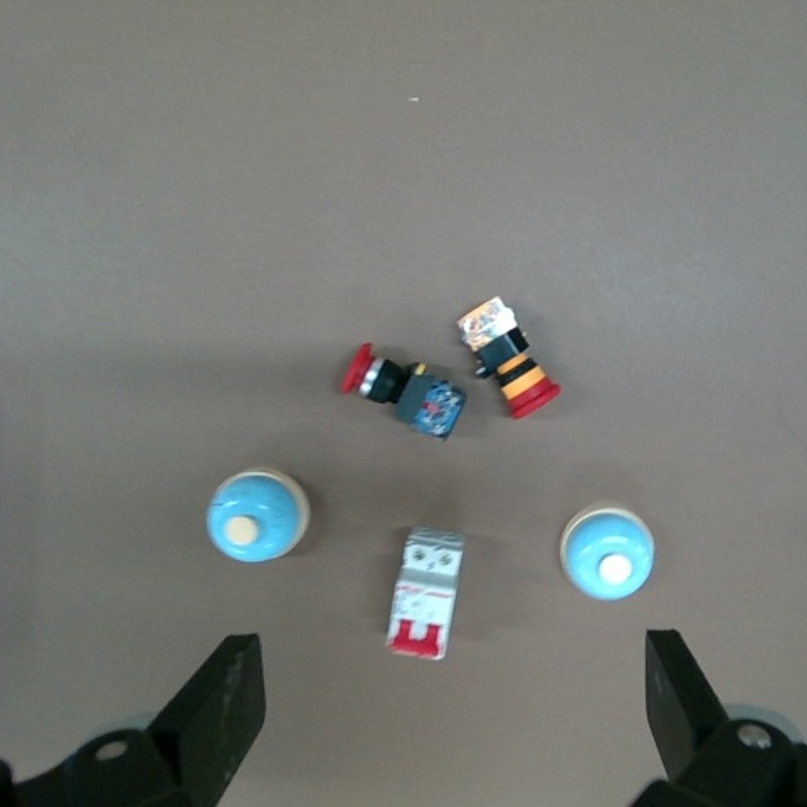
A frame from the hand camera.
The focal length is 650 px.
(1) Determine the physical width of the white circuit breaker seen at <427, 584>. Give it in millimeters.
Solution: 36 millimeters.
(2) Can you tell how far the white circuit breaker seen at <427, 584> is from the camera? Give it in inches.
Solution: 16 inches.
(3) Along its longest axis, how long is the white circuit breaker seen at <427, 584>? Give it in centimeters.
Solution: 8 centimeters.
